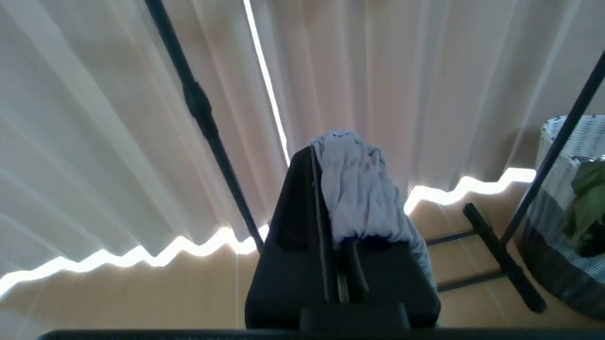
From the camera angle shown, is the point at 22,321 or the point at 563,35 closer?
the point at 563,35

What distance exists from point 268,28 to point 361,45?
24.8cm

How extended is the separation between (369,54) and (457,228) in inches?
29.06

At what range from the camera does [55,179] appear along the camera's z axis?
93.9 cm

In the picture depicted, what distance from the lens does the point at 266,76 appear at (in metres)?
0.766

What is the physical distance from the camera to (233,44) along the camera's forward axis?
710 millimetres

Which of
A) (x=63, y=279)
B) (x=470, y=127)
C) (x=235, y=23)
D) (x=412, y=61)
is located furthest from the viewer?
(x=63, y=279)

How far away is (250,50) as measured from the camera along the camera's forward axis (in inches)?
27.88

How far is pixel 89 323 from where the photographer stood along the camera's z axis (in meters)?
1.124

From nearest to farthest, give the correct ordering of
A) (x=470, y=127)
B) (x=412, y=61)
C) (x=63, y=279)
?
(x=412, y=61) < (x=470, y=127) < (x=63, y=279)

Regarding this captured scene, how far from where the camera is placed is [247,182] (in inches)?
42.30

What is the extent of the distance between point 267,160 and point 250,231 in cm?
32.1

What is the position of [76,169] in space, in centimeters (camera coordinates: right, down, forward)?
(-66.5, 1.0, 91.4)

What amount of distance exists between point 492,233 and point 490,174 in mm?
246

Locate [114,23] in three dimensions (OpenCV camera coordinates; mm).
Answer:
(-390, -301, 651)

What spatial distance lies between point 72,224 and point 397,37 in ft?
4.046

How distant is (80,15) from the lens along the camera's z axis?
633mm

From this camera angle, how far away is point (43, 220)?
1071mm

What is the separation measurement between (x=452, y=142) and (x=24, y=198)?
4.626 ft

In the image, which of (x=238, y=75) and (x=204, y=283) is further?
(x=204, y=283)

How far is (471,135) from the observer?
102.3cm

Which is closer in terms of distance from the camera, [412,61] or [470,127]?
[412,61]

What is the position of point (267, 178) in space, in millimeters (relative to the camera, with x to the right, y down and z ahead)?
(-114, 41, 1058)
